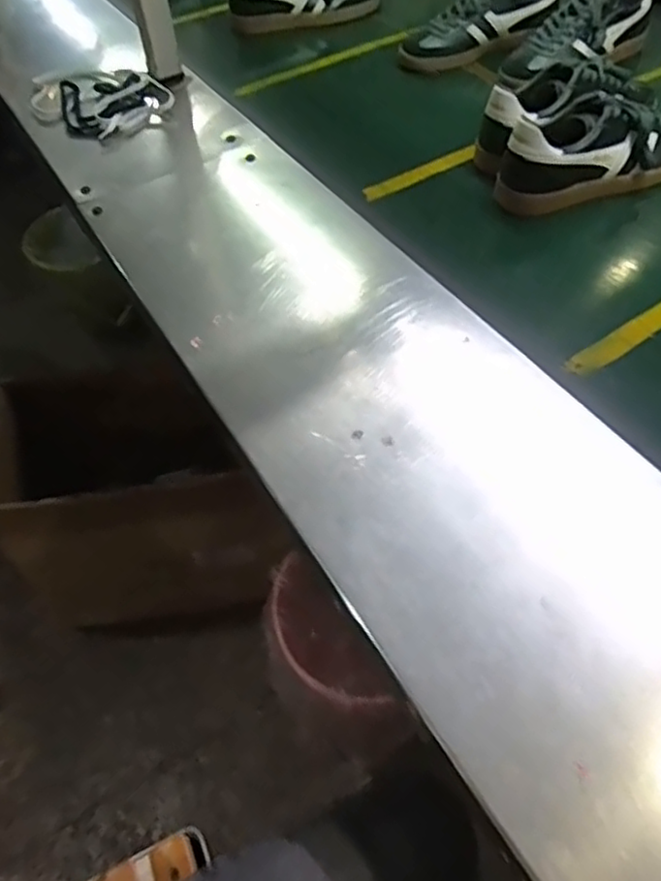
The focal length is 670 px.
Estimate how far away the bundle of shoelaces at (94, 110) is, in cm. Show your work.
Edge pixels: (30, 108), (174, 100)
Actual size ~ 21.5 cm
Apparent size = sqrt((174 - 30)**2 + (108 - 100)**2) = 144 px
Depth = focal length * actual size / apparent size = 670 * 21.5 / 144 = 100.0 cm
